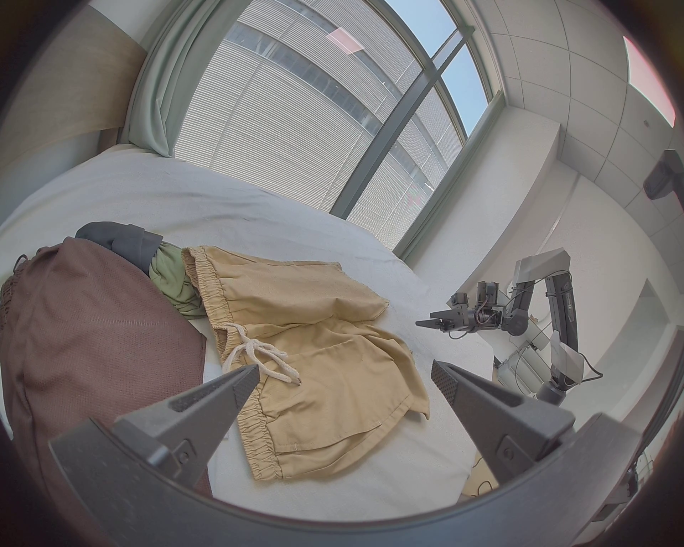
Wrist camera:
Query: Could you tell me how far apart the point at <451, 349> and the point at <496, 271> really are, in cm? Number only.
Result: 221
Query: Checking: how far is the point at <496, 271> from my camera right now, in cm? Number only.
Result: 201
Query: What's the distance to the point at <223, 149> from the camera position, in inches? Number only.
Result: 33
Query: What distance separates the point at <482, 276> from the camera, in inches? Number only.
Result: 83
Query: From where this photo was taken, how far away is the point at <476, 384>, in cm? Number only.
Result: 6
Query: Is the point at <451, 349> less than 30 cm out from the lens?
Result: No.
